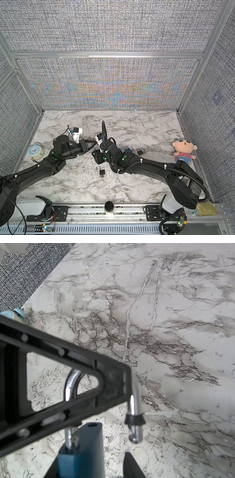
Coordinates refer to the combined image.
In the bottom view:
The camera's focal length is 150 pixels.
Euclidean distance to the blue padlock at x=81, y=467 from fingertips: 2 cm.
